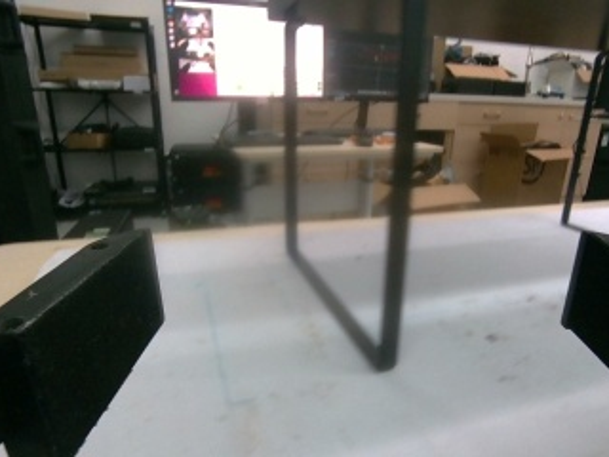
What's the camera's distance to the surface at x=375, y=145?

1.485 m

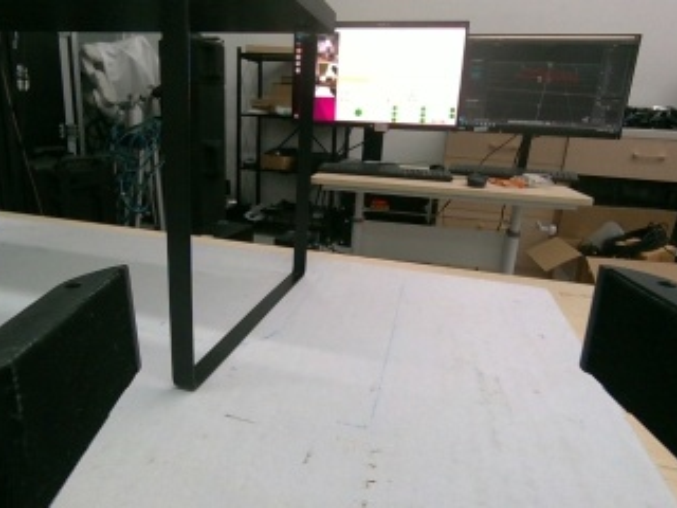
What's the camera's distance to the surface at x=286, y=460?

0.194 m

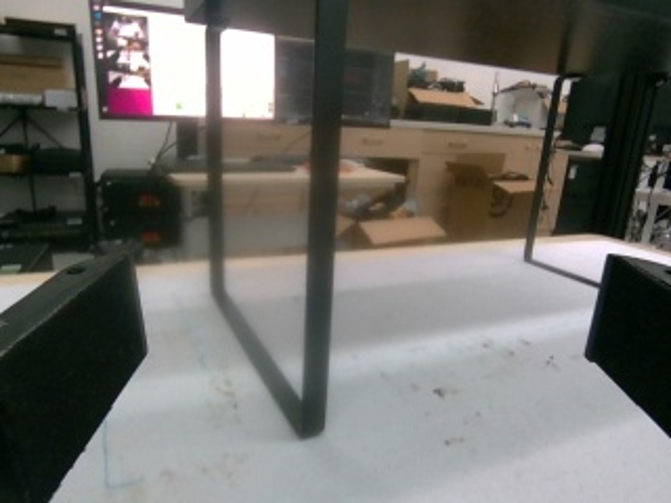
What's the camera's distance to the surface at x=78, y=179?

2.644 m

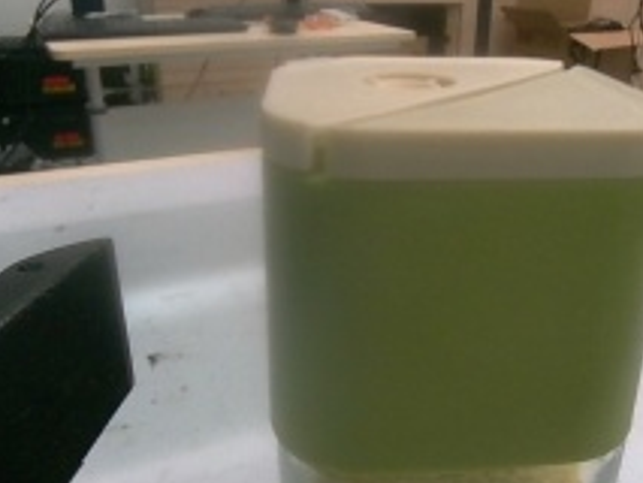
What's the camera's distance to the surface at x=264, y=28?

1.442 m

